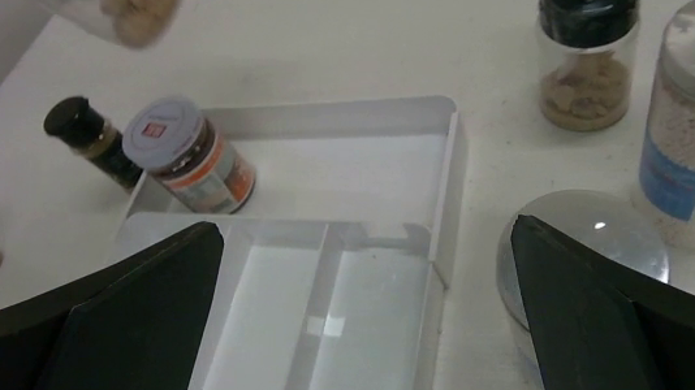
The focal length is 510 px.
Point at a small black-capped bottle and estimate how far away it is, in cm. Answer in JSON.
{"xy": [72, 120], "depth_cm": 40.7}
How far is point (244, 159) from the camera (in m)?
0.441
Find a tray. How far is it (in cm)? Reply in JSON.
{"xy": [311, 381], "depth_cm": 33.0}
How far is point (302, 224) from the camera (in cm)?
36.9
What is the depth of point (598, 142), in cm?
37.0
